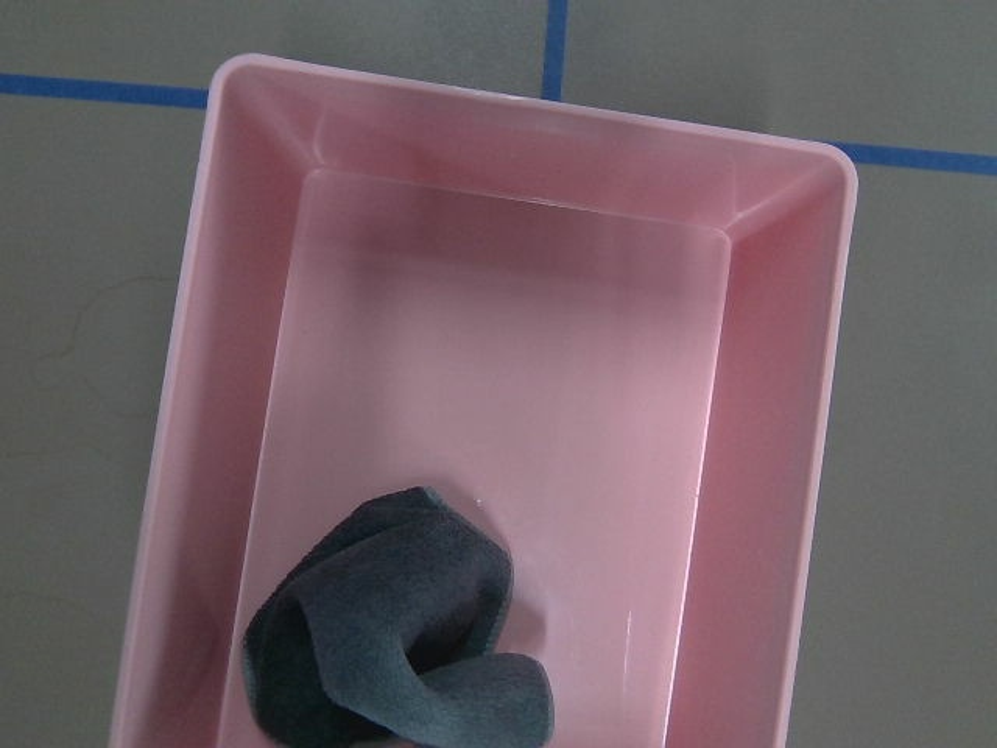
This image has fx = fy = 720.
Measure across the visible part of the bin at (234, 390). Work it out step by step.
Actual size ≈ 24.5 cm
Opposite edges: (162, 398), (817, 496)
Size in the image = √((817 − 162)² + (496 − 398)²) = 662 px
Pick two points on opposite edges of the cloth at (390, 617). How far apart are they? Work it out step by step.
Actual size ≈ 12.1 cm
Opposite edges: (254, 617), (505, 617)
Size in the image = 505 − 254 = 251 px
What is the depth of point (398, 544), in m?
0.317
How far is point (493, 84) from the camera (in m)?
0.372
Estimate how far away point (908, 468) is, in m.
0.374
